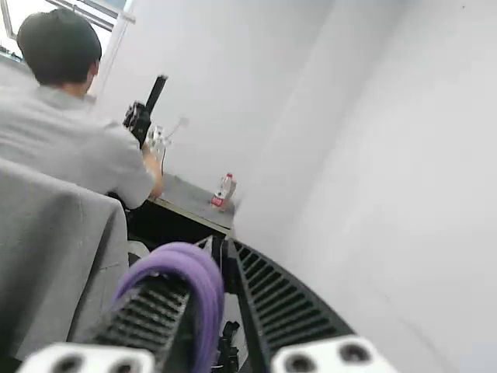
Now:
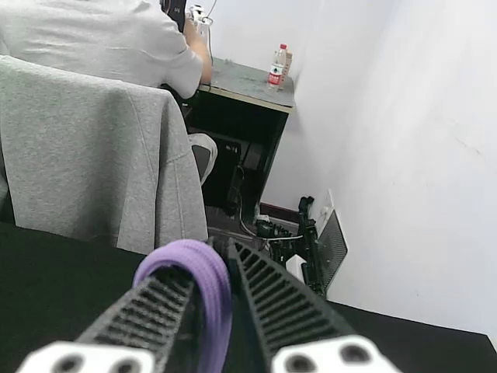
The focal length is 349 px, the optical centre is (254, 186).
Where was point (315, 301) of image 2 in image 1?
on the gripper
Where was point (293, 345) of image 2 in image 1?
on the gripper
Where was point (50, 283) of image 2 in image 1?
out of view
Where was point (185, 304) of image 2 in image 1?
on the gripper
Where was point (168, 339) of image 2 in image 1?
on the gripper
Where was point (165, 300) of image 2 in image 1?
on the gripper
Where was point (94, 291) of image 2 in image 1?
out of view
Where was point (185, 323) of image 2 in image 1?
on the gripper
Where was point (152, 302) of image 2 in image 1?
on the gripper
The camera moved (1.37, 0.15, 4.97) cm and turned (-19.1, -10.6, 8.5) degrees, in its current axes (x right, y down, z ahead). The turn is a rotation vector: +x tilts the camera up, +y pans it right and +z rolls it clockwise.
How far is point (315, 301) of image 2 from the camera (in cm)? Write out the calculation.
In image 1: it moves with the camera, so can't triangulate
Depth ≈ 9.6 cm
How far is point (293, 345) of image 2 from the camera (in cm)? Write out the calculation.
In image 1: it moves with the camera, so can't triangulate
Depth ≈ 8.1 cm
